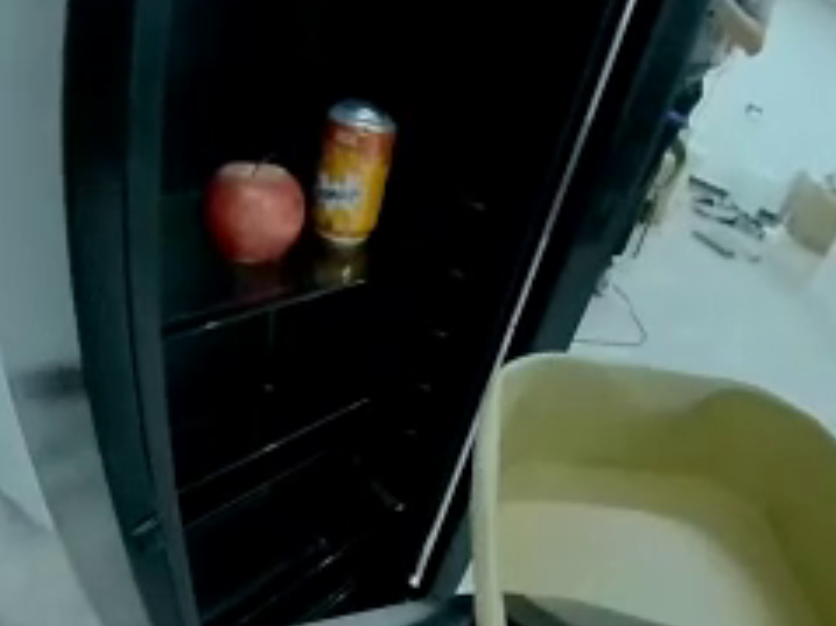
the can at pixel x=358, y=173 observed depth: 43.4 cm
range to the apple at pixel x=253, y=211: 36.1 cm
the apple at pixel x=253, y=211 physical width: 7.3 cm
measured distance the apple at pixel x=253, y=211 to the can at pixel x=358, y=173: 10.7 cm
